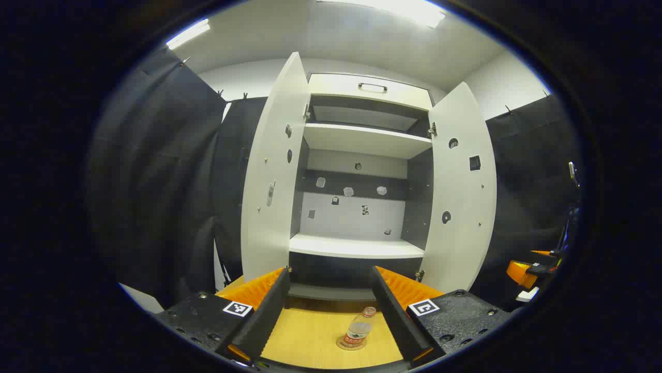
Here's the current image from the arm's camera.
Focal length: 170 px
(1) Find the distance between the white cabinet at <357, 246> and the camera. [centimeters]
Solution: It's 57.1 cm away.
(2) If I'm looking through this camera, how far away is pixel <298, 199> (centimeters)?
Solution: About 66.7 cm from the camera.
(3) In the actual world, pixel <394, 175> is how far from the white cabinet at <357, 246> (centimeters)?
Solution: Roughly 42.7 cm in a straight line.
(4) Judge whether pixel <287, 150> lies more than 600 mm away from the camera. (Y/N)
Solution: N.
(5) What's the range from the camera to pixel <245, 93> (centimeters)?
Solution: 104.5 cm.
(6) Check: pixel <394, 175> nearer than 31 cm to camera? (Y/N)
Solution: N.
